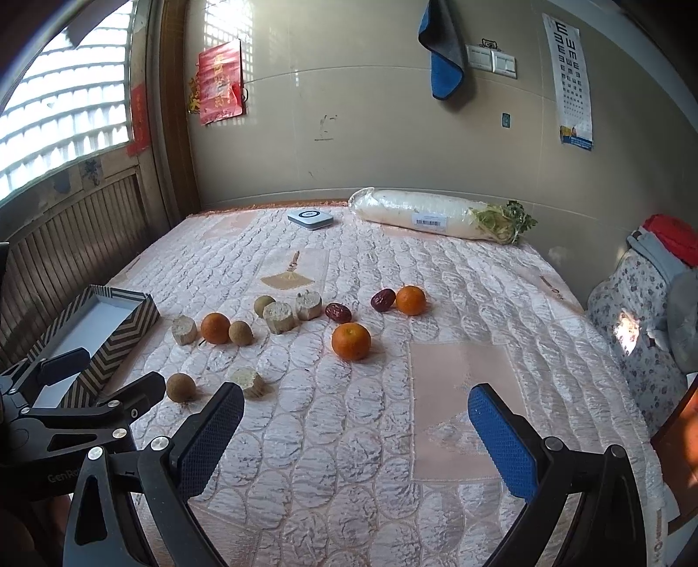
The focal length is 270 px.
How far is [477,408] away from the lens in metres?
0.10

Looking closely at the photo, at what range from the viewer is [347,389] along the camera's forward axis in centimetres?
21.3

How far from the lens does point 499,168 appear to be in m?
0.67

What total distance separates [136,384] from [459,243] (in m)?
0.46

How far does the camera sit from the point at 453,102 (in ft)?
1.86

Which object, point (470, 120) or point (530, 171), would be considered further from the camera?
point (530, 171)

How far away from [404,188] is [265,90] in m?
0.54

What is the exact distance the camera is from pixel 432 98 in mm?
570

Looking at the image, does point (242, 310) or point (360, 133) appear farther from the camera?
point (360, 133)

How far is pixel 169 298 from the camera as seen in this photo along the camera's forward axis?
327mm

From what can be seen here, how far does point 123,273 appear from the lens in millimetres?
410

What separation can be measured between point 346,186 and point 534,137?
0.66 m

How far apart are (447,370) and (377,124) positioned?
0.72 meters

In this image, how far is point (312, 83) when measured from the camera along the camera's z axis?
1.862 ft

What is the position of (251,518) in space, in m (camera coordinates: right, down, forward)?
(-0.064, 0.135, 0.127)

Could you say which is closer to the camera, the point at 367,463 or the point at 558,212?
the point at 367,463

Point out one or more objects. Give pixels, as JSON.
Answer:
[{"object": "eye chart", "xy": [574, 78]}]

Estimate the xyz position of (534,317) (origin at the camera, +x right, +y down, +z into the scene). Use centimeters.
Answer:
(21.8, 0.9, 26.5)
